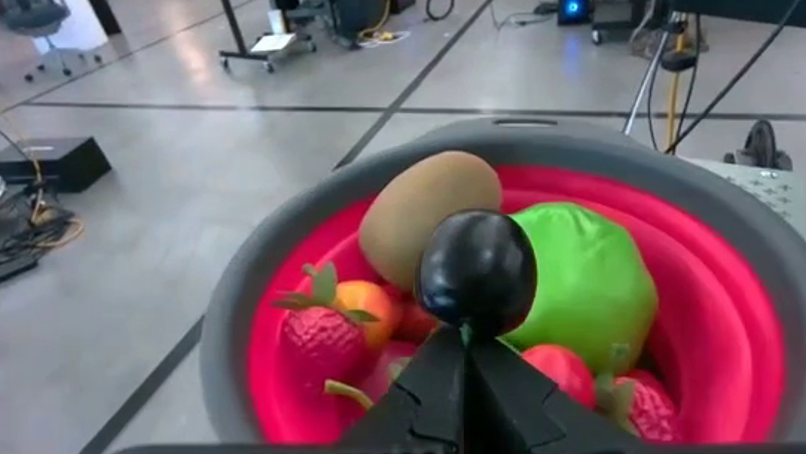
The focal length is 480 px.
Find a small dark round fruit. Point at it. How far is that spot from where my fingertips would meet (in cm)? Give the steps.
Where the fingertips would meet: at (460, 344), depth ≈ 11.0 cm
Small dark round fruit: at (476, 277), depth ≈ 9.3 cm
Forward = object depth - fingertip depth = 9.3 - 11.0 = -1.7 cm
Right of the fingertips ≈ 0.2 cm
Down from the fingertips ≈ -1.6 cm
Total distance = √(forward² + right² + down²) = √((-1.7)² + 0.2² + (-1.6)²) = 2.3 cm
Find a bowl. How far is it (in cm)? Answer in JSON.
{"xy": [750, 350], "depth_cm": 15.5}
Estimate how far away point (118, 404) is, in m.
1.456
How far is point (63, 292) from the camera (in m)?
1.901
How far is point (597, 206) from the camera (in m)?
0.222
